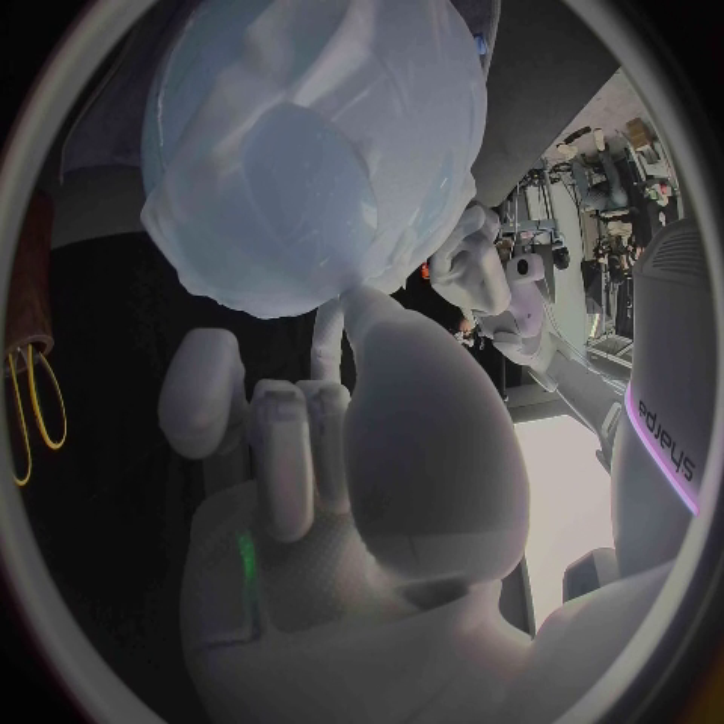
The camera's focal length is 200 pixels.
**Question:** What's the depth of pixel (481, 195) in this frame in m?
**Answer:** 0.387m

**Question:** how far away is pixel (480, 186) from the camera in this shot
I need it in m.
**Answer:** 0.346m

